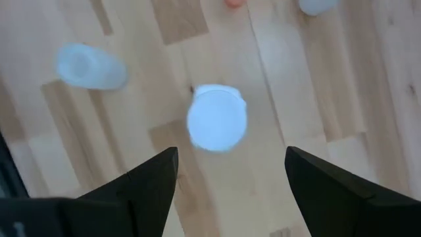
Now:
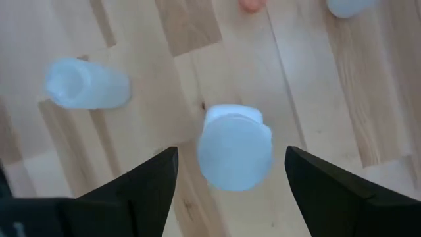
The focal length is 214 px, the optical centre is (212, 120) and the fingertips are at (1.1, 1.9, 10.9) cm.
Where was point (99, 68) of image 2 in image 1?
[102, 53]
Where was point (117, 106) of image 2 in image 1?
[114, 88]
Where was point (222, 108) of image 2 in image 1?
[207, 86]
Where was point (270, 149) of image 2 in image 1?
[245, 117]
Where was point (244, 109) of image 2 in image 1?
[225, 87]
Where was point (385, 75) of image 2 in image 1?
[345, 64]
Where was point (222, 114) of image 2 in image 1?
[207, 90]
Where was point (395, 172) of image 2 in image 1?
[353, 147]
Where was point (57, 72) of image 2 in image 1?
[64, 54]
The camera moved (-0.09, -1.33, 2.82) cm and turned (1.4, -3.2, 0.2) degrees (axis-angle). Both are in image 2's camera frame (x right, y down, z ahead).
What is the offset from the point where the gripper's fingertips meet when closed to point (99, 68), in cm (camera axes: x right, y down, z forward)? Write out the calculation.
Match in image 1: (102, 53)
Lens distortion: small
Without the rotation = (102, 53) rotated by (-1.4, 3.2, -0.2) degrees = (117, 61)
Parallax in x = 117 - 99 = 18 px
Pixels from centre = 117 - 212 = -95 px
Depth = (focal length * move right - pixels from centre * move ahead) / parallax = (214 * (-0.09) - (-95) * 2.82) / 18 = (-19.26 - (-267.9)) / 18 = 248.64 / 18 = 13.8 cm
Right of the camera = (x - centre x) * depth / focal length = (99 - 212) * 13.8 / 214 = -7.3 cm
Down from the camera = (y - centre y) * depth / focal length = (68 - 120) * 13.8 / 214 = -3.4 cm
From the fingertips = (right, down, depth) - fingertips = (-7.3, -3.4, 13.8) - (1.1, 1.9, 10.9) = (-8.4, -5.3, 2.9) cm
Would closing now pinch that exact spot? no
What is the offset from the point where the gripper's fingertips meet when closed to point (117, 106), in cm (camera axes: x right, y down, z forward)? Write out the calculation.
Match in image 1: (114, 88)
Lens distortion: small
Without the rotation = (114, 88) rotated by (-1.4, 3.2, -0.2) degrees = (128, 94)
Parallax in y = 94 - 106 = -12 px
Pixels from centre = 94 - 120 = -26 px
Depth = (focal length * move down - pixels from centre * move ahead) / parallax = (214 * (-1.33) - (-26) * 2.82) / (-12) = (-284.62 - (-73.32)) / (-12) = -211.3 / (-12) = 17.6 cm
Right of the camera = (x - centre x) * depth / focal length = (117 - 212) * 17.6 / 214 = -7.8 cm
Down from the camera = (y - centre y) * depth / focal length = (106 - 120) * 17.6 / 214 = -1.2 cm
From the fingertips = (right, down, depth) - fingertips = (-7.8, -1.2, 17.6) - (1.1, 1.9, 10.9) = (-8.9, -3.1, 6.7) cm
Would closing now pinch that exact spot? no
